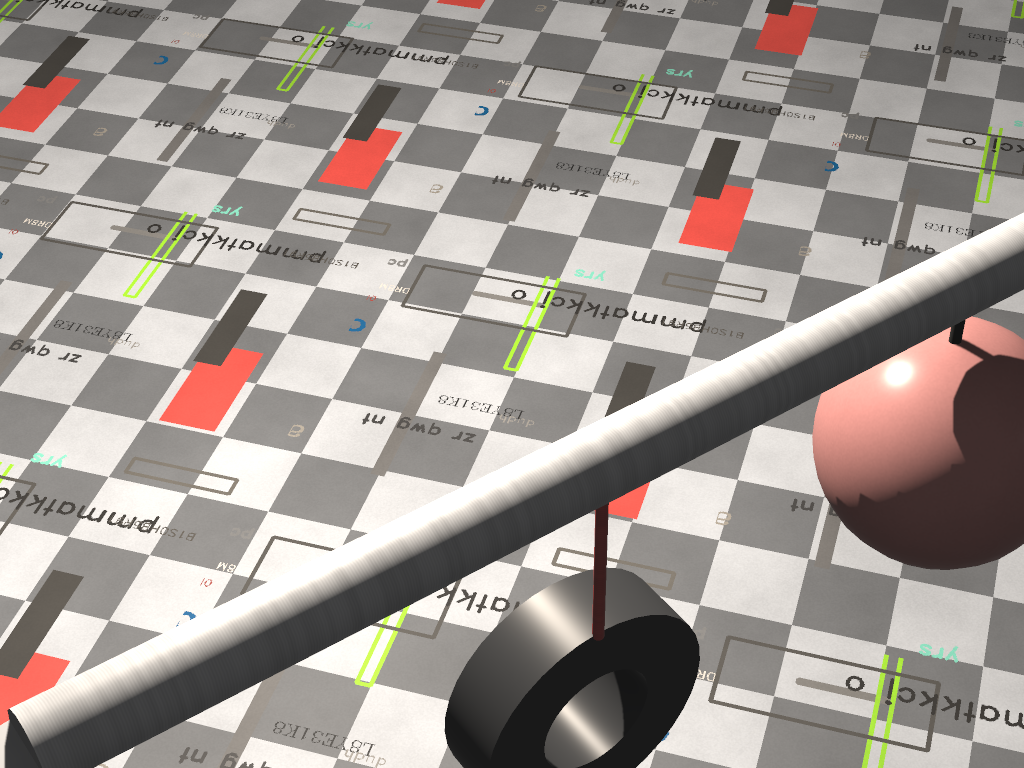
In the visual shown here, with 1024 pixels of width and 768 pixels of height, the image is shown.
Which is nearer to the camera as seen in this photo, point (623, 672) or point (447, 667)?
point (623, 672)

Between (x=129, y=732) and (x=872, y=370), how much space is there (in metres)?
0.212

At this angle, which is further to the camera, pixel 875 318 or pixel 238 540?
pixel 238 540

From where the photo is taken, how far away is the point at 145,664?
0.344 metres

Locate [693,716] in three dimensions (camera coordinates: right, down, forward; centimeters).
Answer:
(6.3, 11.5, 63.2)

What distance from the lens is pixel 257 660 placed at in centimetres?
35.1

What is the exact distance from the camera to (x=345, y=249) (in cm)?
83.6

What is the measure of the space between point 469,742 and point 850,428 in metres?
0.123

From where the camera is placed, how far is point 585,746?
46.8cm

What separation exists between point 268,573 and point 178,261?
7.96 inches

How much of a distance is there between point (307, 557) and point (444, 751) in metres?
0.106

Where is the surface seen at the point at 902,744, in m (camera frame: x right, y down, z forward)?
(0.133, 0.123, 0.622)

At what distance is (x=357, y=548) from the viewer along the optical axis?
36.5 centimetres

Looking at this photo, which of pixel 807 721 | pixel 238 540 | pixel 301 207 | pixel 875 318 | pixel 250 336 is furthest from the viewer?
pixel 301 207

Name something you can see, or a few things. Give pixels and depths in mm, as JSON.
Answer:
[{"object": "ball", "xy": [930, 450], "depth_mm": 444}]

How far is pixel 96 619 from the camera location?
669 mm

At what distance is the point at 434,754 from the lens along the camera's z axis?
2.037 feet

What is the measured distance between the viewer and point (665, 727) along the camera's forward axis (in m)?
0.477
